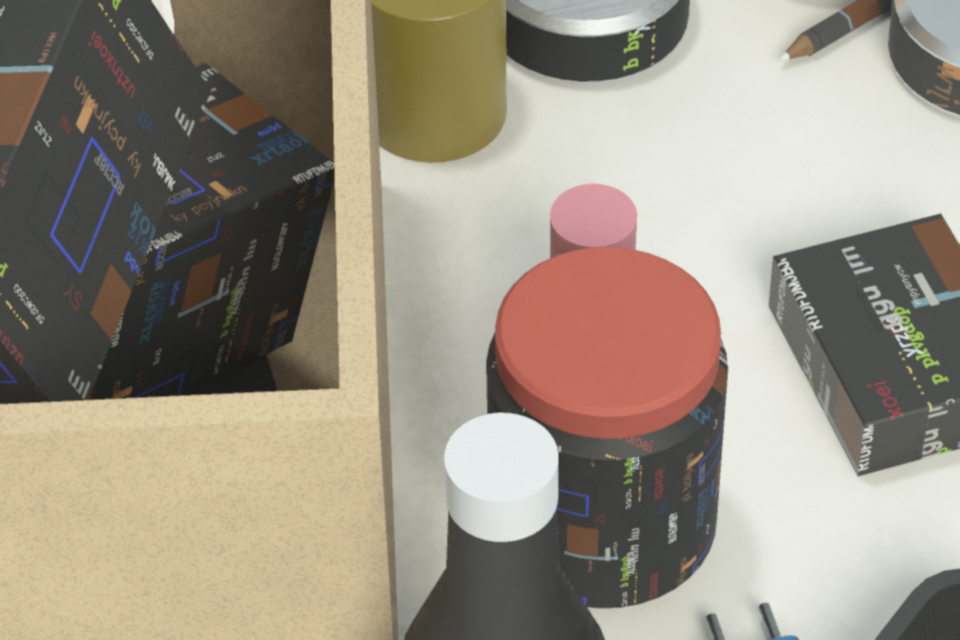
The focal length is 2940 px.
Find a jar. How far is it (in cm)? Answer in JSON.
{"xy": [619, 413], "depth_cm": 94.3}
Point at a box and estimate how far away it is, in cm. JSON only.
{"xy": [878, 337], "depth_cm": 106.5}
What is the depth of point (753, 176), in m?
1.161
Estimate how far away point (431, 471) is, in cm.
106.5
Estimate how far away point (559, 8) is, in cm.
117.5
